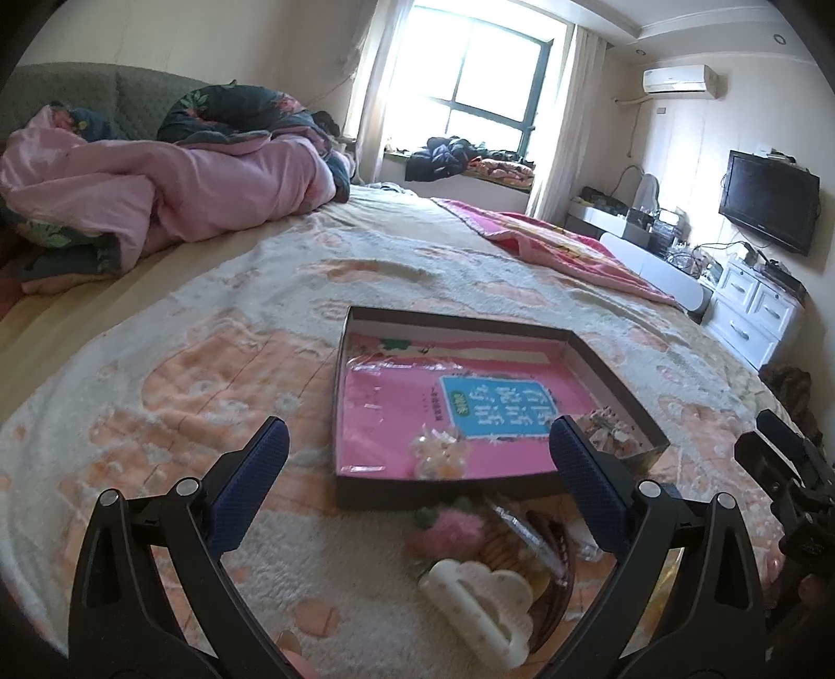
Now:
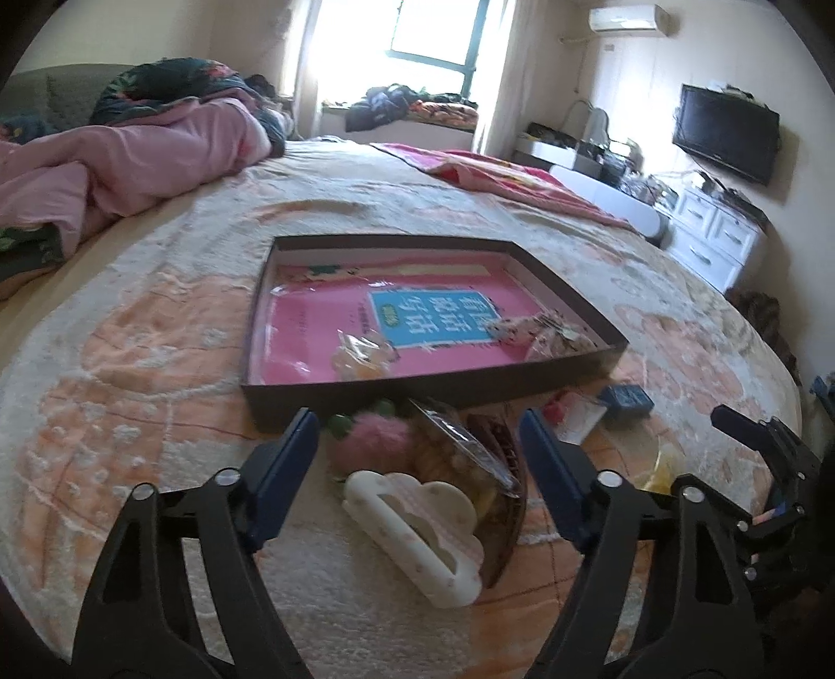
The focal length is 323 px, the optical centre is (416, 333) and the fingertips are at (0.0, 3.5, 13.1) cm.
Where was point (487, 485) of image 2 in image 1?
[544, 575]
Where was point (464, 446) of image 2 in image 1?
[527, 540]
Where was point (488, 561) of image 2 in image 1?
[534, 633]
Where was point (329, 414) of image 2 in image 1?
[414, 506]
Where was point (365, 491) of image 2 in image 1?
[447, 578]
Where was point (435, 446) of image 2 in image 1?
[501, 537]
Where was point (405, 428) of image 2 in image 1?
[480, 524]
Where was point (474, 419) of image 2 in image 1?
[535, 516]
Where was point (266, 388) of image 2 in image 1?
[360, 478]
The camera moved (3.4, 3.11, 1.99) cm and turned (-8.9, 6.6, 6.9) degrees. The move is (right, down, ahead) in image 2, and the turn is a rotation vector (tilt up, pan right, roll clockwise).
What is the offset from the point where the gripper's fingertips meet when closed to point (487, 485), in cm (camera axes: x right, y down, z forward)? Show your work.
Match in image 1: (544, 575)
Lens distortion: too large to triangulate
Depth ~ 13.2 cm
Right of the camera ~ 3.2 cm
Down from the camera ~ 6.9 cm
From the fingertips = (right, down, depth) - fingertips = (3.2, 6.9, 13.2) - (0.0, 3.5, 13.1) = (3.2, 3.4, 0.1) cm
If I closed now, would that point be between the fingertips? no
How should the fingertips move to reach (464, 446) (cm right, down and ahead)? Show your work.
Match in image 1: (527, 540)
Lens distortion: too large to triangulate
Depth ~ 13.9 cm
Right of the camera ~ 2.2 cm
Down from the camera ~ 5.1 cm
From the fingertips = (right, down, depth) - fingertips = (2.2, 5.1, 13.9) - (0.0, 3.5, 13.1) = (2.2, 1.6, 0.8) cm
If I closed now, would that point be between the fingertips? maybe
